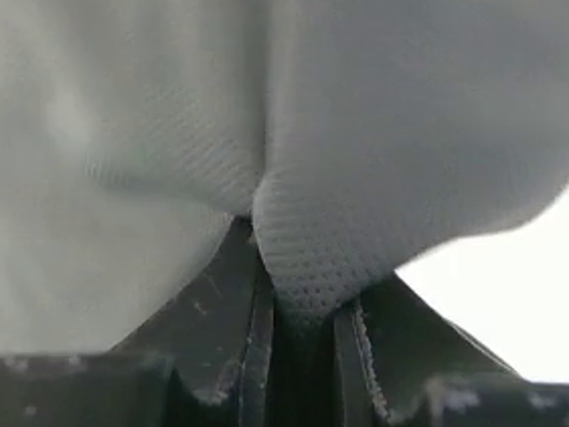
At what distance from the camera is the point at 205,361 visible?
8.0 centimetres

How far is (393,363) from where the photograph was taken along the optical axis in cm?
7.8

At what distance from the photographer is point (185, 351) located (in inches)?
3.27

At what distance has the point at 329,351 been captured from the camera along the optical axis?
91 millimetres

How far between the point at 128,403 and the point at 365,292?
0.07m

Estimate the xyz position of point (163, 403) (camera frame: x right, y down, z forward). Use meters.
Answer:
(-0.006, 0.009, 0.038)

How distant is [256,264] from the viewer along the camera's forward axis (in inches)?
4.35

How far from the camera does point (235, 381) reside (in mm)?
71

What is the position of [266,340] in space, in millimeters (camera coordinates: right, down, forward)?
(-2, 13, 87)

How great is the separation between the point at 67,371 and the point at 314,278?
0.225 ft

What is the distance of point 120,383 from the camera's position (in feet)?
0.12

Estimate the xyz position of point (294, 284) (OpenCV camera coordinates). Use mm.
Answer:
(1, 9, 101)

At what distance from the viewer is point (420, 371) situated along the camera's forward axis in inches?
3.00

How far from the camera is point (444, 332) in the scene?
3.47 inches
